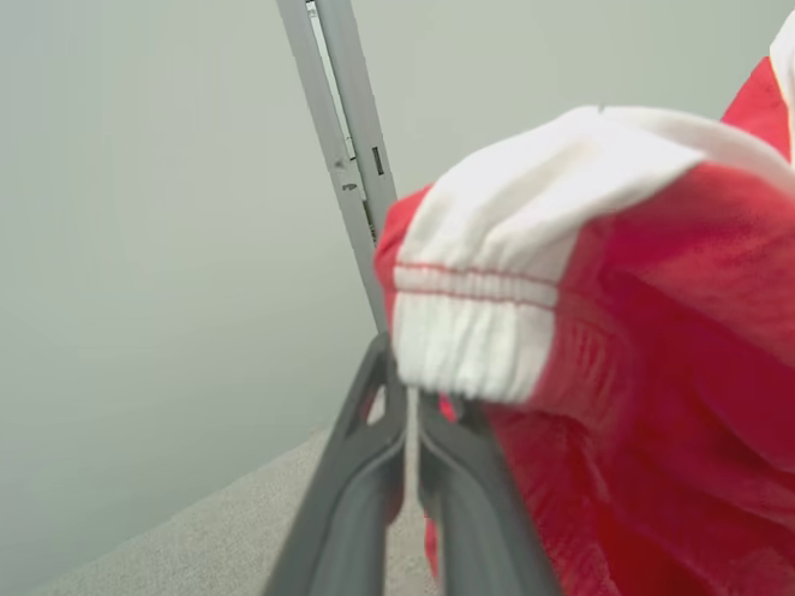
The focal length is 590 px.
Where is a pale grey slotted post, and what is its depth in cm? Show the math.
Location: (362, 171)
Opposite edges: (312, 118), (373, 100)
Size in pixels = √((373 − 312)² + (118 − 100)²) = 64 px
Real size ≈ 7.6 cm
Distance = focal length × real size ÷ size in pixels = 590 × 7.6 ÷ 64 = 70.1 cm
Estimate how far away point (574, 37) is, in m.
0.764
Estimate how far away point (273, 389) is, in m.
0.757
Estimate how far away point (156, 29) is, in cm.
56.1
